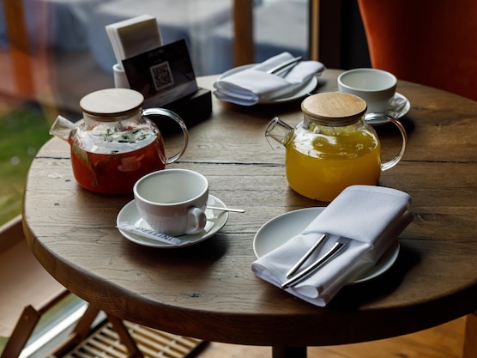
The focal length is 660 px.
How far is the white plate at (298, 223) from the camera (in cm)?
99.2
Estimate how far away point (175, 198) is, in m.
0.994
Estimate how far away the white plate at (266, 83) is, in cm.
153.8
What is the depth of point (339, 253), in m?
0.917
